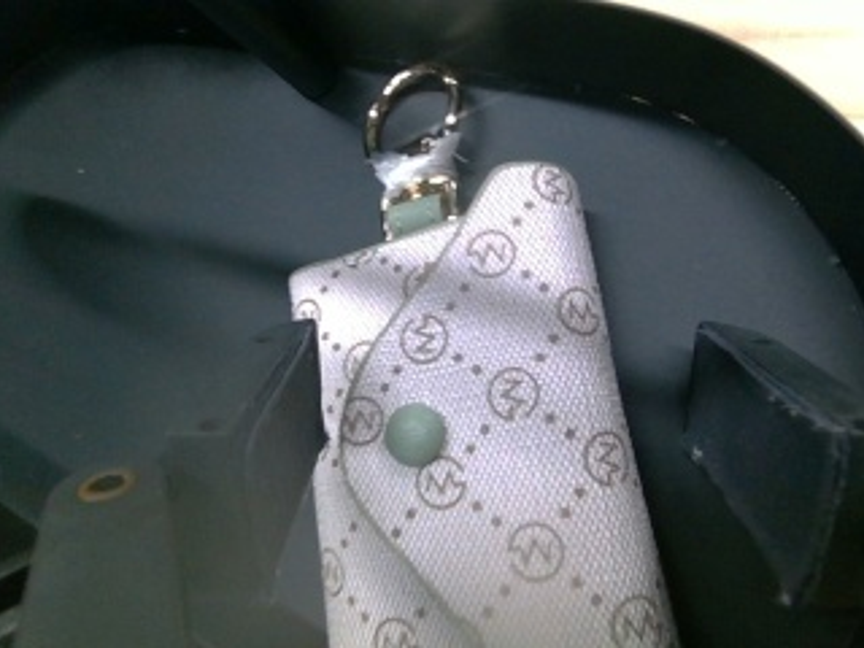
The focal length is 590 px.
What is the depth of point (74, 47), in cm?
19.1
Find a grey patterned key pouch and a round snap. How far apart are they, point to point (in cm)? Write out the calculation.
Grey patterned key pouch: pixel (487, 544), depth ≈ 7.9 cm
Round snap: pixel (417, 425), depth ≈ 8.8 cm
Gap in the image plane ≈ 1.8 cm
Depth gap = 8.8 - 7.9 = 0.9 cm
Total distance = sqrt(gap in the image plane^2 + depth gap^2) = sqrt(1.8^2 + 0.9^2) = 2.0 cm
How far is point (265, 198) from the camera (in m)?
0.15
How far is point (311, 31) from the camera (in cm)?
14.0
